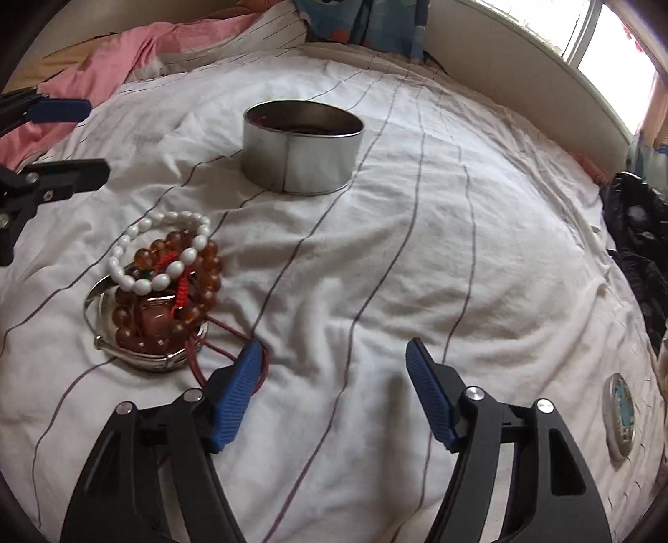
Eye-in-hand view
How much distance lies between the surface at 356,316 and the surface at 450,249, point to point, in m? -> Somewhere around 0.087 meters.
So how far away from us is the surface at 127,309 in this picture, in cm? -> Maybe 9.9 centimeters.
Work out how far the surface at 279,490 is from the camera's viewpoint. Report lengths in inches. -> That's 2.8 inches.
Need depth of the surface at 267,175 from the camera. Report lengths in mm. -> Maybe 171 millimeters.
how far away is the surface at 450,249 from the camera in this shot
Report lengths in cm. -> Depth: 16.7 centimeters.
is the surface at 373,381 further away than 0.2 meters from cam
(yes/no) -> no
